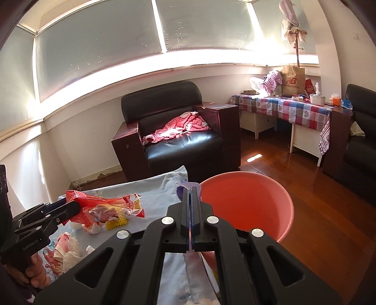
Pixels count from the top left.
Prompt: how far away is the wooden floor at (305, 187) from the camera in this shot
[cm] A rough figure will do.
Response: 80cm

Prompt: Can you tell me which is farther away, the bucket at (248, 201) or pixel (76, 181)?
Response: Pixel (76, 181)

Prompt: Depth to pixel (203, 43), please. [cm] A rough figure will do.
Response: 136cm

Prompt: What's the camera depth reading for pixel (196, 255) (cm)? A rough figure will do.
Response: 22cm

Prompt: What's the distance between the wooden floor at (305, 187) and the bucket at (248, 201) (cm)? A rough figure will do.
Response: 84cm

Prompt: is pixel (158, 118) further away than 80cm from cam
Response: Yes

